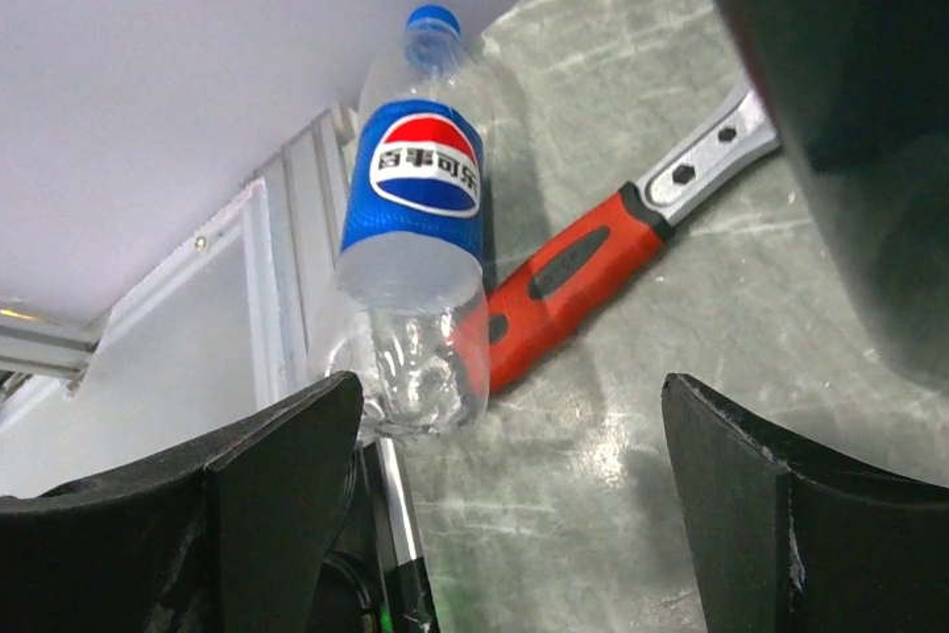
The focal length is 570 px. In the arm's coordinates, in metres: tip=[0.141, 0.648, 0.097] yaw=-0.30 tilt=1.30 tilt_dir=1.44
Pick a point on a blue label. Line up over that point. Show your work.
Blue label: pixel (419, 152)
Where the gripper would land: (627, 432)
Error right in the picture: about -0.055 m
Error up in the picture: about 0.106 m
Picture right, in the arm's axes = (cos(yaw), sin(yaw)) = (cos(-0.30), sin(-0.30)) = (0.955, -0.296)
Picture up, in the arm's axes = (-sin(yaw), cos(yaw)) = (0.296, 0.955)
Move = error right * picture right + error up * picture up = -0.055 * (0.955, -0.296) + 0.106 * (0.296, 0.955) = (-0.021, 0.118) m
New position = tip + move = (0.141, 0.648) + (-0.021, 0.118) = (0.120, 0.766) m
Distance to move = sqrt((-0.021)^2 + 0.118^2) = 0.120 m
Lined up already (within 0.02 m)? 0.120 >= 0.02, so no
